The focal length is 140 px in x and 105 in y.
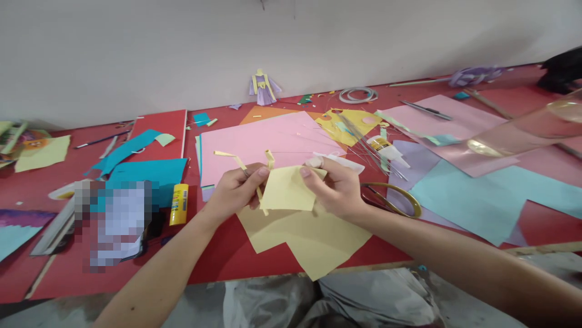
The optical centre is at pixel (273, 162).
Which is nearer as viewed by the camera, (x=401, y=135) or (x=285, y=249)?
(x=285, y=249)

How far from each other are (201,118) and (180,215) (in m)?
0.361

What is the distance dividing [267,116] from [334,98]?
0.715ft

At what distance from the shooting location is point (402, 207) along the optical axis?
0.244m

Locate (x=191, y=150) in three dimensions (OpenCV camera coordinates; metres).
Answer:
(-0.212, -0.041, 0.370)

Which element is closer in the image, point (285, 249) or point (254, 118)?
point (285, 249)

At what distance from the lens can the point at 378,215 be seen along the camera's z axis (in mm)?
187

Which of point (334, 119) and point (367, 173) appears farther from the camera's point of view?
point (334, 119)

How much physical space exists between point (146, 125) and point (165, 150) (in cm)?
15.7

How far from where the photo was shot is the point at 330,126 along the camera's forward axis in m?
0.364

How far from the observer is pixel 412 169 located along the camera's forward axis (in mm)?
279

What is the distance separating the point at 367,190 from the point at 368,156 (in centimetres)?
10.3

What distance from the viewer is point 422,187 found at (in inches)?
10.19

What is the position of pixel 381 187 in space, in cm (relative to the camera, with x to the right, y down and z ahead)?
(20.1, 6.1, 26.4)

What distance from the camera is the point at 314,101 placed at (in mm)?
435

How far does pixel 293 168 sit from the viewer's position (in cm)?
17.8

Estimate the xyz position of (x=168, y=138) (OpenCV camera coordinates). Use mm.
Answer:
(-287, -88, 389)

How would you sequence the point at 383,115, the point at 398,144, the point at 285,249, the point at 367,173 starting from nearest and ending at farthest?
the point at 285,249 → the point at 367,173 → the point at 398,144 → the point at 383,115

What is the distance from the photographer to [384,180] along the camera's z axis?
0.895 ft

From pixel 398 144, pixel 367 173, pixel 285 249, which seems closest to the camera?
pixel 285 249

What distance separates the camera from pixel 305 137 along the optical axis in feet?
1.144

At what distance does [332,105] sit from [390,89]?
0.206 meters

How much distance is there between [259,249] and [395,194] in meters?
0.265
